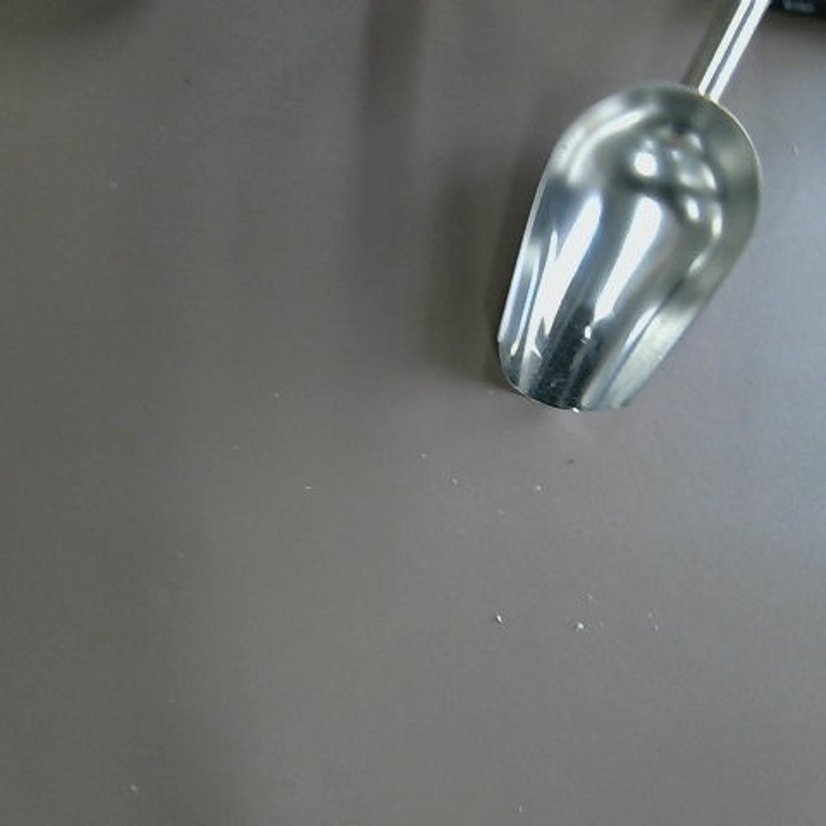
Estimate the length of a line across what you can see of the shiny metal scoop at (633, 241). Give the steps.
Real size ≈ 17.1 cm
Edges: (577, 410), (695, 58)
Size in pixels = √((695 − 577)² + (410 − 58)²) = 371 px
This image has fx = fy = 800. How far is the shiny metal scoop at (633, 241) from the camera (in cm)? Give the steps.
Distance from the camera = focal length × real size ÷ size in pixels = 800 × 17.1 ÷ 371 = 36.9 cm
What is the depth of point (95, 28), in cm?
35.0
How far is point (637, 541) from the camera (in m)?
0.379
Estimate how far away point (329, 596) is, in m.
0.354
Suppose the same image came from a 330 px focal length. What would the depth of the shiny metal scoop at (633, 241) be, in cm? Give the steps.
Distance from the camera = focal length × real size ÷ size in pixels = 330 × 17.1 ÷ 371 = 15.2 cm
